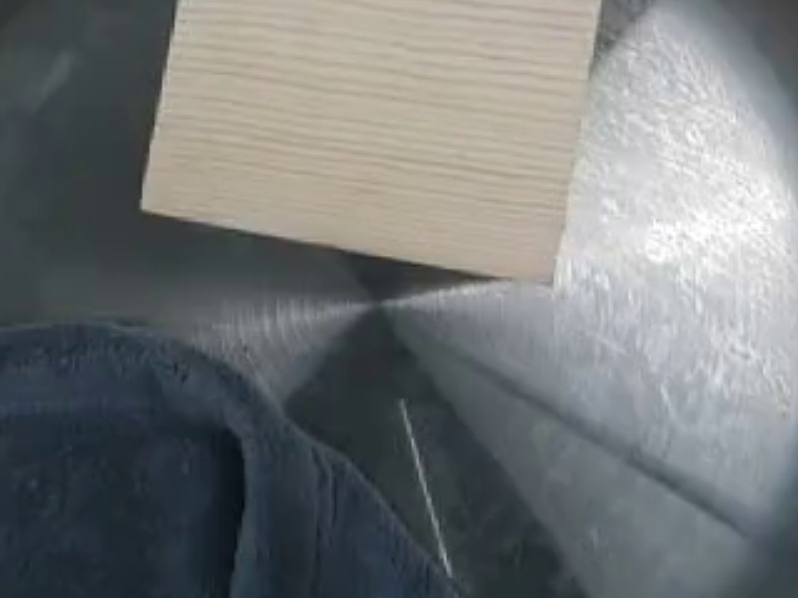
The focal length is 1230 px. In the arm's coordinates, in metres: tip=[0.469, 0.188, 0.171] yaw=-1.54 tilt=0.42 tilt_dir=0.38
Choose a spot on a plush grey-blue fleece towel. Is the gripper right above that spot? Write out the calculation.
Plush grey-blue fleece towel: pixel (123, 576)
Spot straight below the gripper: (434, 297)
Gap right in the image ≈ -0.073 m
Gap up in the image ≈ -0.068 m
Image right, in the arm's axes = (cos(yaw), sin(yaw)) = (cos(-1.54), sin(-1.54)) = (0.031, -1.000)
Image up, in the arm's axes = (-sin(yaw), cos(yaw)) = (1.000, 0.031)
Move = gap right × image right + gap up × image up = -0.073 × (0.031, -1.000) + (-0.068) × (1.000, 0.031) = (-0.070, 0.071) m
New position = tip + move = (0.469, 0.188) + (-0.070, 0.071) = (0.399, 0.259) m
Distance to move = √((-0.070)² + 0.071²) = 0.100 m
Lined up (within 0.02 m)? 0.100 ≥ 0.02, so no
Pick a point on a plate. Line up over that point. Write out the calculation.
Plate: pixel (589, 439)
Spot straight below the gripper: (434, 297)
Gap right in the image ≈ 0.038 m
Gap up in the image ≈ -0.032 m
Image right, in the arm's axes = (cos(yaw), sin(yaw)) = (cos(-1.54), sin(-1.54)) = (0.031, -1.000)
Image up, in the arm's axes = (-sin(yaw), cos(yaw)) = (1.000, 0.031)
Move = gap right × image right + gap up × image up = 0.038 × (0.031, -1.000) + (-0.032) × (1.000, 0.031) = (-0.031, -0.039) m
New position = tip + move = (0.469, 0.188) + (-0.031, -0.039) = (0.438, 0.149) m
Distance to move = √((-0.031)² + (-0.039)²) = 0.050 m
Lined up already (within 0.02 m)? 0.050 ≥ 0.02, so no
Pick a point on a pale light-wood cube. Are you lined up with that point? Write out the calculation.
Pale light-wood cube: pixel (372, 93)
Spot straight below the gripper: (434, 297)
Gap right in the image ≈ -0.009 m
Gap up in the image ≈ 0.046 m
Image right, in the arm's axes = (cos(yaw), sin(yaw)) = (cos(-1.54), sin(-1.54)) = (0.031, -1.000)
Image up, in the arm's axes = (-sin(yaw), cos(yaw)) = (1.000, 0.031)
Move = gap right × image right + gap up × image up = -0.009 × (0.031, -1.000) + 0.046 × (1.000, 0.031) = (0.046, 0.010) m
New position = tip + move = (0.469, 0.188) + (0.046, 0.010) = (0.515, 0.198) m
Distance to move = √(0.046² + 0.010²) = 0.047 m
Lined up (within 0.02 m)? 0.047 ≥ 0.02, so no
